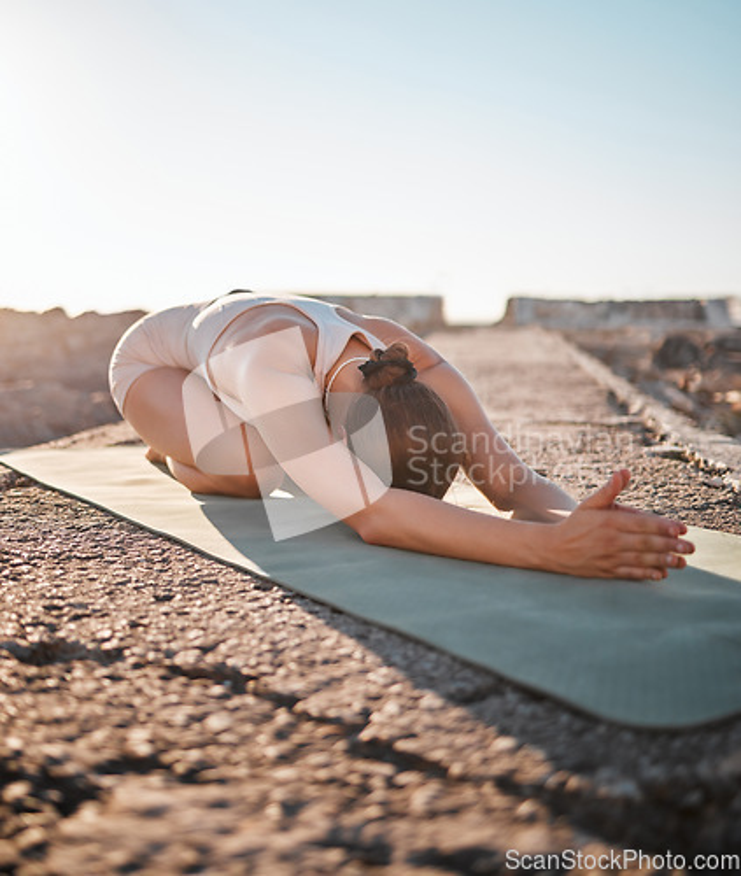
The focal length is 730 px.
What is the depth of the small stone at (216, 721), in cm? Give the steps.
Edges: (204, 722), (233, 722)
Real span ≈ 3.3 cm
Apparent span = 233 - 204 = 29 px
Depth = focal length · real span / apparent span = 730 · 3.3 / 29 = 83.1 cm
